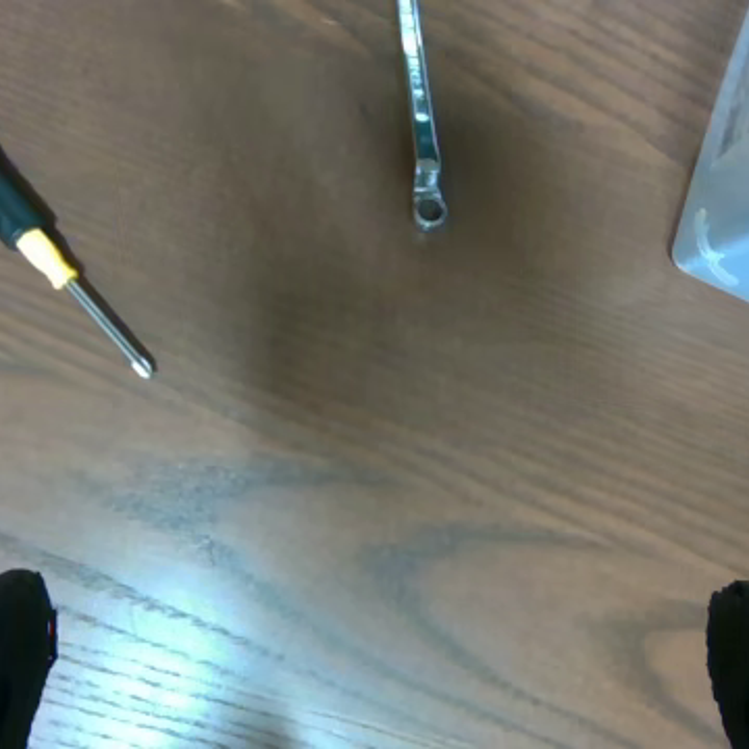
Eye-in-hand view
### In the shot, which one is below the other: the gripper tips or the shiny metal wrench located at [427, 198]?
the gripper tips

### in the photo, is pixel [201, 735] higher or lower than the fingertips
lower

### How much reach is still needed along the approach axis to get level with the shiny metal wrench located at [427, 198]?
23.3 centimetres

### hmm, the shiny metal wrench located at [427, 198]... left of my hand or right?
right

